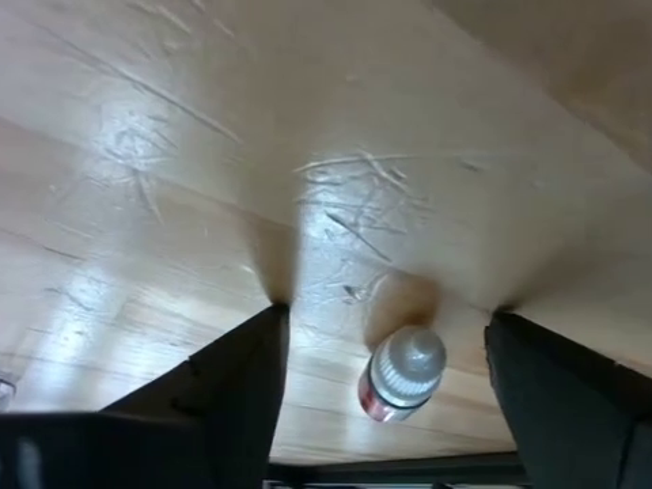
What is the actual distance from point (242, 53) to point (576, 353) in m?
0.074

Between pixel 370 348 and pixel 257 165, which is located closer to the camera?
pixel 257 165

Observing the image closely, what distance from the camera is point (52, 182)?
6.6 centimetres

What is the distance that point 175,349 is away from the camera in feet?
0.431

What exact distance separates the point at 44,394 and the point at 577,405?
0.688ft

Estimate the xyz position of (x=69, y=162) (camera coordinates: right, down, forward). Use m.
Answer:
(-0.035, -0.011, 0.062)

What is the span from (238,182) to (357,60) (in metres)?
0.025

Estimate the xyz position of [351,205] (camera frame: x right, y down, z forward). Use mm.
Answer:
(4, -6, 69)

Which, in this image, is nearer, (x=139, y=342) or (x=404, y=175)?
(x=404, y=175)

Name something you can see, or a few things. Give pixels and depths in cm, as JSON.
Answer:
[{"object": "small red vial", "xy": [397, 381], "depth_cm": 10.7}]

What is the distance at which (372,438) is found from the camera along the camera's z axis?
244mm

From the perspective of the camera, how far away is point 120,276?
0.093 m

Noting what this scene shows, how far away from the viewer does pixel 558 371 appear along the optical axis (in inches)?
2.86

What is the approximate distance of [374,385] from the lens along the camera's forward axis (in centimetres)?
11.3

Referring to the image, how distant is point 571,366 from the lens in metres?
0.072

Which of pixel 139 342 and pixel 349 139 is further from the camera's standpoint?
pixel 139 342

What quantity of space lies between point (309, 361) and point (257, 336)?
52 mm

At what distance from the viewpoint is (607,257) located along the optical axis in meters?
0.075
